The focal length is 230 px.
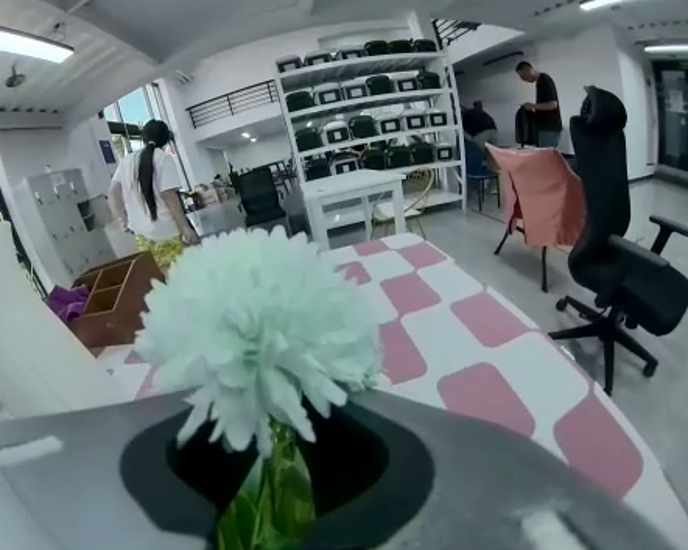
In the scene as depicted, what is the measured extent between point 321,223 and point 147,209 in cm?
109.5

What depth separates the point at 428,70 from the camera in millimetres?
2418

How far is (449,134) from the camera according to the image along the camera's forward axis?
2774 mm

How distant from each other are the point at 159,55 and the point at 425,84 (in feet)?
10.56

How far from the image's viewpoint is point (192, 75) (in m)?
3.77

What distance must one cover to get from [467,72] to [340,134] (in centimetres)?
454.8

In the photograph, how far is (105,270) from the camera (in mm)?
316

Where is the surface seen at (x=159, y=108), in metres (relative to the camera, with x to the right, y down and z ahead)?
(-4.551, -4.419, 4.002)

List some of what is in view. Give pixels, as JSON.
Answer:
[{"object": "flowers", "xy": [259, 327]}]

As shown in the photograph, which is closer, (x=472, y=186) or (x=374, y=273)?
(x=374, y=273)

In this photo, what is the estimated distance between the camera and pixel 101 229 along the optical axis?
82.27 inches

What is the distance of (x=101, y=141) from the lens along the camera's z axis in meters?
2.35

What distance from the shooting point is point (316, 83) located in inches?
91.71

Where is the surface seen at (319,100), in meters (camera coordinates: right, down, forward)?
(-0.165, -1.794, 2.074)

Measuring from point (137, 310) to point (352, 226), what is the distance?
2767 mm

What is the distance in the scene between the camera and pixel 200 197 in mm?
5179

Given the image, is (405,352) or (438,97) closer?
(405,352)
